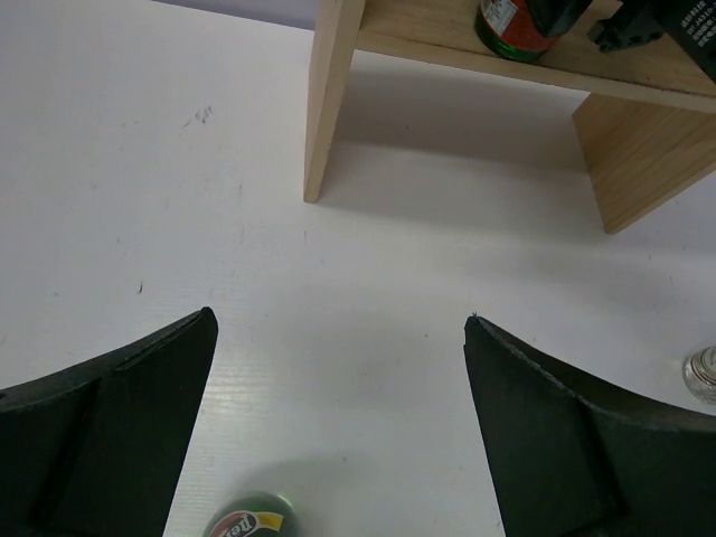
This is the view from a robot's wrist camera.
The range from the camera to the spot at 196,319 is thirteen centimetres.
Between the spot at 137,278 and the spot at 196,319, the distance is thirty-one centimetres.
The spot at 612,464 and the spot at 171,472 are ten centimetres apart.
The depth of the spot at 455,250 exceeds that of the spot at 137,278 by nine centimetres.
The spot at 528,251 sits fifty-two centimetres from the camera.
